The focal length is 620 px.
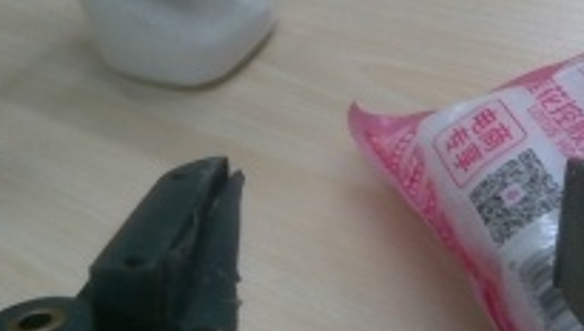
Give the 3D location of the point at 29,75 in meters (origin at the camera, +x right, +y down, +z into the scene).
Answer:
(-0.130, -0.045, 0.318)

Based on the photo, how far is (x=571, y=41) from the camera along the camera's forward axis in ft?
0.872

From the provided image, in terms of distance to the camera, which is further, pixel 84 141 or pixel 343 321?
pixel 84 141

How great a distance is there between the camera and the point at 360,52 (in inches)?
11.20

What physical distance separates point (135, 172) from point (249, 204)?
0.175 ft

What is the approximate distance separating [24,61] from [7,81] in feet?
0.054

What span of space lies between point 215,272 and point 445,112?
5.09 inches

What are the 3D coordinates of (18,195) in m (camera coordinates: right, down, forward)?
(-0.109, 0.012, 0.256)

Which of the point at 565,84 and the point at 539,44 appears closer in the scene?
the point at 565,84

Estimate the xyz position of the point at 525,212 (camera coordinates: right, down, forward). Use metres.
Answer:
(0.058, 0.012, 0.151)

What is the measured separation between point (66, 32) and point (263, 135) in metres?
0.153

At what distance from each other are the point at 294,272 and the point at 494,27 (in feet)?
0.513

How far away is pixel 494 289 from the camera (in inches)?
6.13

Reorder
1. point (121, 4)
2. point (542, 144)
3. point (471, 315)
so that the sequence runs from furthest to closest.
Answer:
point (121, 4), point (471, 315), point (542, 144)

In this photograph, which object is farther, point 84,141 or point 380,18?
point 380,18

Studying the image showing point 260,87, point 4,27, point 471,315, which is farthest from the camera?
point 4,27

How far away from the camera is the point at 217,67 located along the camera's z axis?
0.278 m

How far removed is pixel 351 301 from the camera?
19.3cm

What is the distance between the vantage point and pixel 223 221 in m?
0.092

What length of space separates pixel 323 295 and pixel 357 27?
152 millimetres

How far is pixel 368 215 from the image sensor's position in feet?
0.709

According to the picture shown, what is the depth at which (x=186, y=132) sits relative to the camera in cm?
26.6

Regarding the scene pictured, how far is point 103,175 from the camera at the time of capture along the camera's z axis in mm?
256
